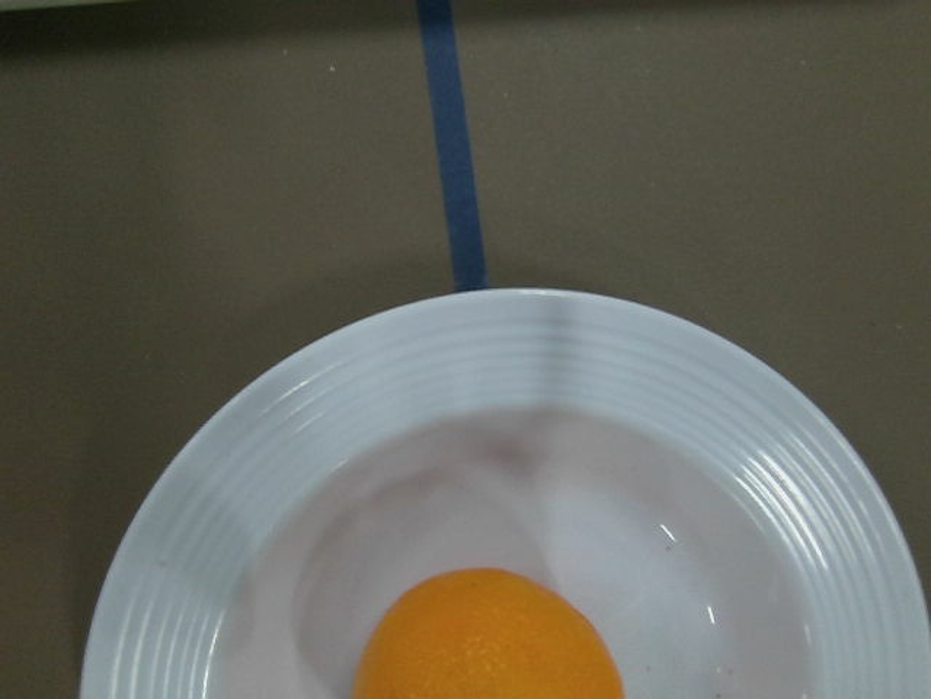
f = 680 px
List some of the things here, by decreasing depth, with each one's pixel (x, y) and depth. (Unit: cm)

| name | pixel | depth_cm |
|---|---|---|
| blue tape strip | [473, 242] | 20.2 |
| white plate | [720, 535] | 18.4 |

